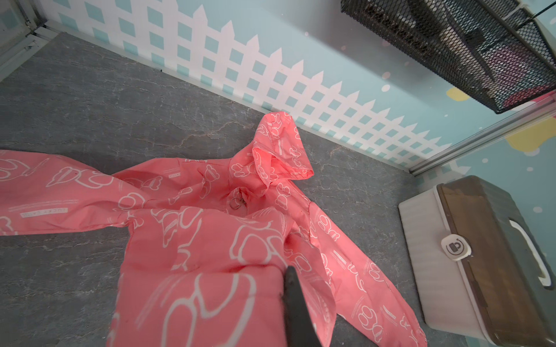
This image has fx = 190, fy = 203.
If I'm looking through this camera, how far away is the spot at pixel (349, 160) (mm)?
about 648 mm
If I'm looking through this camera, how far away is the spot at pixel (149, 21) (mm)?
about 426 mm
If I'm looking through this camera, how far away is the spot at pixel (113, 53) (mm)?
about 439 mm
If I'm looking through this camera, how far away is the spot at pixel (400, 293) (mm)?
about 495 mm
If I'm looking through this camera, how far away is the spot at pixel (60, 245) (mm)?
about 274 mm
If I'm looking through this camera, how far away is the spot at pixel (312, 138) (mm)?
about 611 mm
